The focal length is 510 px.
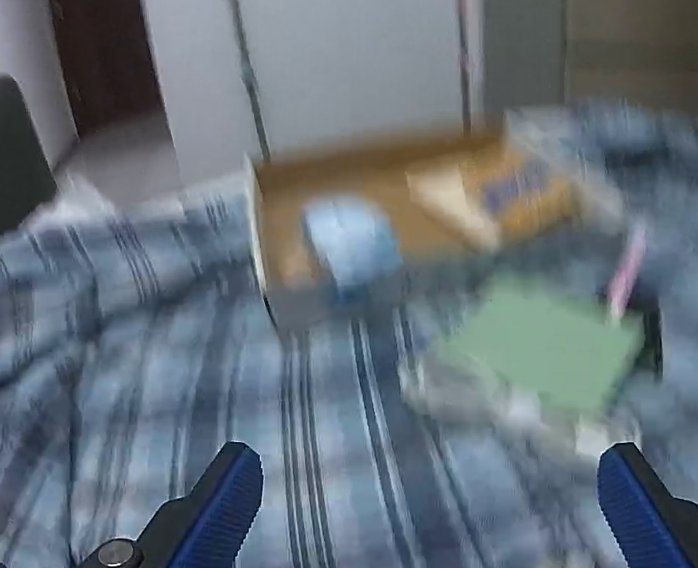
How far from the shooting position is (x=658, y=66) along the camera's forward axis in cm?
101.8

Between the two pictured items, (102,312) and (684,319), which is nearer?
(684,319)

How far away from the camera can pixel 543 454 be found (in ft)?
0.697

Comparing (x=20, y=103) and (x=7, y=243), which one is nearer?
(x=7, y=243)

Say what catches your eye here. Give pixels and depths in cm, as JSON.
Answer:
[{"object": "plaid shirt", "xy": [115, 415], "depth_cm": 26.9}]

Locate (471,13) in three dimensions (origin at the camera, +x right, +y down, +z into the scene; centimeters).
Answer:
(34.0, -81.9, 135.8)

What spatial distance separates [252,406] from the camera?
0.875ft

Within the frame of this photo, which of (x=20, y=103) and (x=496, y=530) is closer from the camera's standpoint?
(x=496, y=530)

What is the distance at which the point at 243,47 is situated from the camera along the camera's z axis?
1.288 meters

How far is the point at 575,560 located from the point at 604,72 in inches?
45.66

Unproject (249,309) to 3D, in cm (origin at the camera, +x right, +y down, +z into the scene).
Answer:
(-6.6, 1.7, 33.6)

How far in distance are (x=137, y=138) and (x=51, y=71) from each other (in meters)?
0.970

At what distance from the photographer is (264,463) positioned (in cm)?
23.5

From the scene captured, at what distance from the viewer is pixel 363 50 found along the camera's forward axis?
136.7cm

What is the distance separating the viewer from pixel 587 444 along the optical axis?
0.202 meters

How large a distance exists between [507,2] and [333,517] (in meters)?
1.368

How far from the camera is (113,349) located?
0.308 metres

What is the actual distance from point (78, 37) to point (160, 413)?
407.3 centimetres
